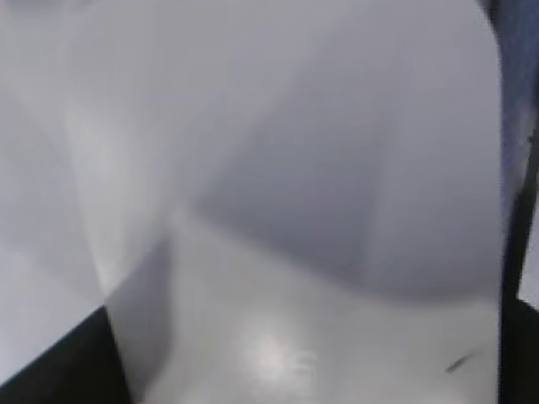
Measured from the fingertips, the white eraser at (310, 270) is 2.4 cm away.
